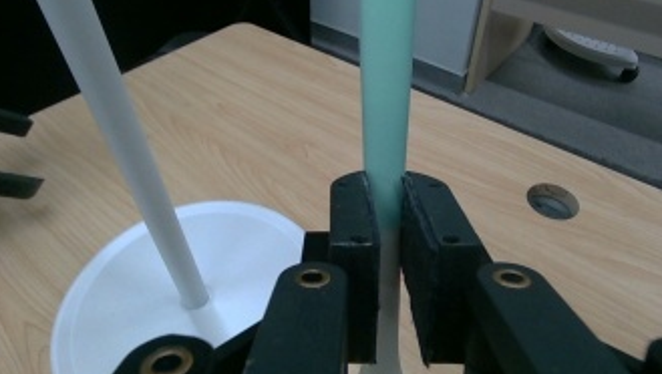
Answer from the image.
* **the handle at pixel (387,61) camera depth:** 3.3 inches
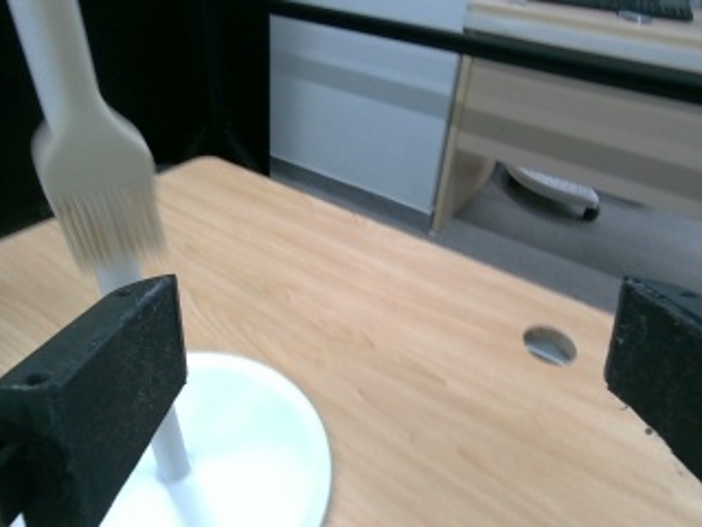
* **the brush at pixel (93,181) camera depth:** 7.0 inches
